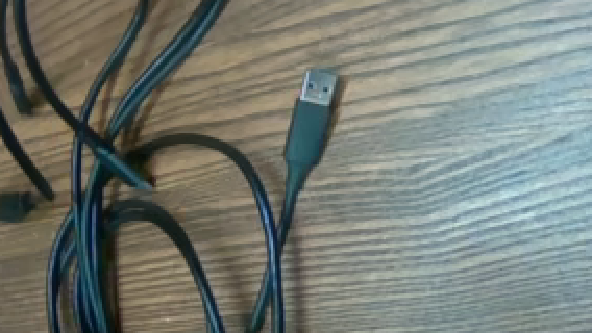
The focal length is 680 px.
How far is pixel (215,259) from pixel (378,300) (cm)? around 7.7 cm
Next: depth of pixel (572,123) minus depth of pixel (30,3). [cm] around -12.3 cm
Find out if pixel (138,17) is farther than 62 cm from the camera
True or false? false
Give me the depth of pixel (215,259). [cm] around 29.8 cm
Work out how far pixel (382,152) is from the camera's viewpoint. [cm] around 26.5 cm
